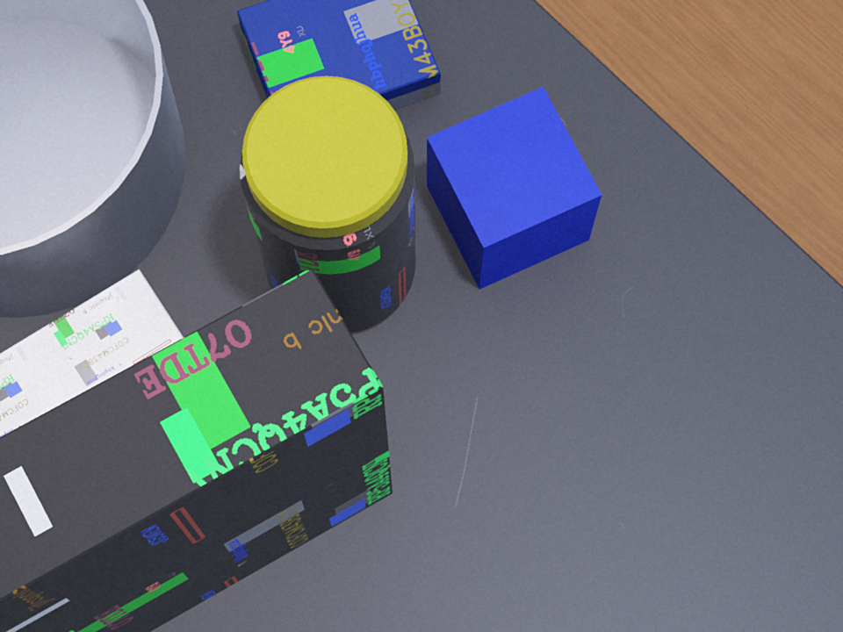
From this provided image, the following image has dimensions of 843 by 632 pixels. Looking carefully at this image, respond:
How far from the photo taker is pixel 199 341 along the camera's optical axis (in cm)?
60.0

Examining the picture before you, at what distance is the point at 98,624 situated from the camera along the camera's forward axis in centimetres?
69.0

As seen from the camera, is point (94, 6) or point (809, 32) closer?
point (94, 6)

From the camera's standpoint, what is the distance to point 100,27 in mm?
844

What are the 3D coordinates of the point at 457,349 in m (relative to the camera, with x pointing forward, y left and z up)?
(0.805, -0.017, -0.017)

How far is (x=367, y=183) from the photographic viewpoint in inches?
26.52

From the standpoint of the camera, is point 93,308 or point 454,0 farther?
point 454,0

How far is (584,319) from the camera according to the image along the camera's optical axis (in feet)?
2.66

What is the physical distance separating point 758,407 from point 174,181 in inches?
12.06

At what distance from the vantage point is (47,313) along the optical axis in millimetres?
810

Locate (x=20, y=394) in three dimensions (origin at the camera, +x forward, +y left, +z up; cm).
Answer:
(72.1, 17.6, -3.5)

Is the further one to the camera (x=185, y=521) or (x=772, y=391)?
(x=772, y=391)

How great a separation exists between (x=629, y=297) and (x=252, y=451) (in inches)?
11.19

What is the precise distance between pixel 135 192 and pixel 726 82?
1061mm

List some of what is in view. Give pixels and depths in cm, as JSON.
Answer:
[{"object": "block", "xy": [511, 187], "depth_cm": 76.5}]

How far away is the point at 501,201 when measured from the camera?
0.76 meters

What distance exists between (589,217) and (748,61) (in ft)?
3.21

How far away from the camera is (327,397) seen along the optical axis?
0.59 meters
